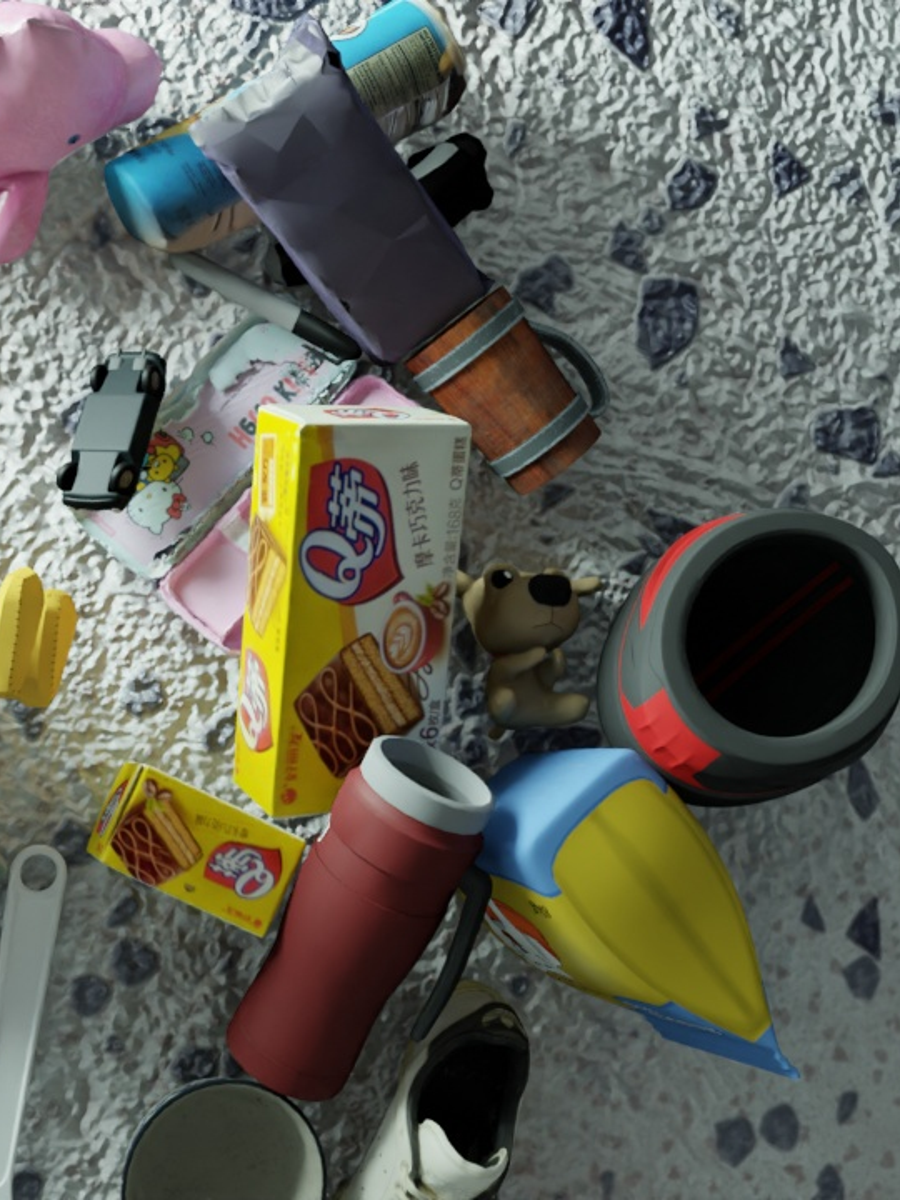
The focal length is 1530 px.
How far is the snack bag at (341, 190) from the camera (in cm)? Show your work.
Opposite edges: (254, 79), (450, 326)
True size ≈ 18.6 cm
Size in pixels = √((450 − 254)² + (326 − 79)²) = 315 px
Depth = focal length × true size ÷ size in pixels = 1530 × 18.6 ÷ 315 = 90.3 cm
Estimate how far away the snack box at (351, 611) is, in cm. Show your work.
Opposite edges: (351, 405), (320, 815)
True size ≈ 23.7 cm
Size in pixels = √((351 − 320)² + (815 − 405)²) = 411 px
Depth = focal length × true size ÷ size in pixels = 1530 × 23.7 ÷ 411 = 88.2 cm
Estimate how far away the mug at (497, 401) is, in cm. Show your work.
Opposite edges: (453, 322), (578, 458)
True size ≈ 11.8 cm
Size in pixels = √((578 − 453)² + (458 − 322)²) = 185 px
Depth = focal length × true size ÷ size in pixels = 1530 × 11.8 ÷ 185 = 97.6 cm
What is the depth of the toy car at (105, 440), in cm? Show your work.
Opposite edges: (141, 351), (90, 510)
True size ≈ 9.9 cm
Size in pixels = √((141 − 90)² + (510 − 351)²) = 167 px
Depth = focal length × true size ÷ size in pixels = 1530 × 9.9 ÷ 167 = 90.7 cm
